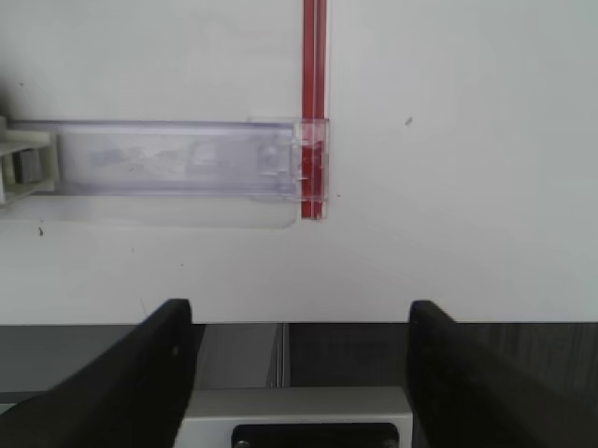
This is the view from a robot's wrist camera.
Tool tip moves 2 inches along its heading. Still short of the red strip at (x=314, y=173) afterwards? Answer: Yep
